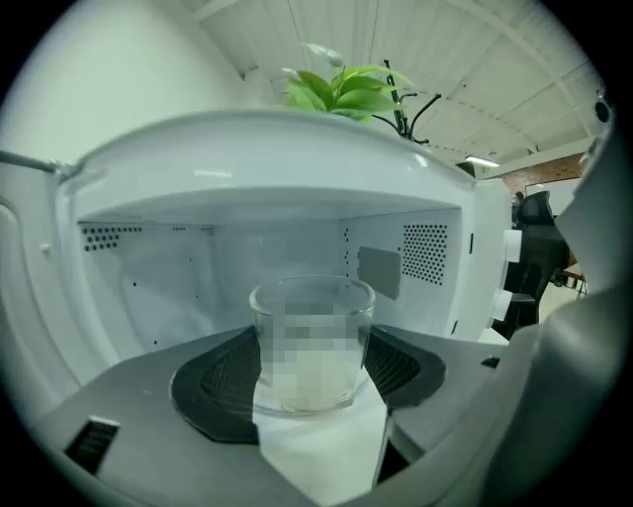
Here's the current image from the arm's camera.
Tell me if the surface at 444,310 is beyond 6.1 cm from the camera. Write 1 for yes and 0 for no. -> 1
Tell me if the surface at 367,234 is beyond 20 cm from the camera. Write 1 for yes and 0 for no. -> 1
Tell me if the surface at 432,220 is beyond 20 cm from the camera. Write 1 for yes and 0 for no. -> 0
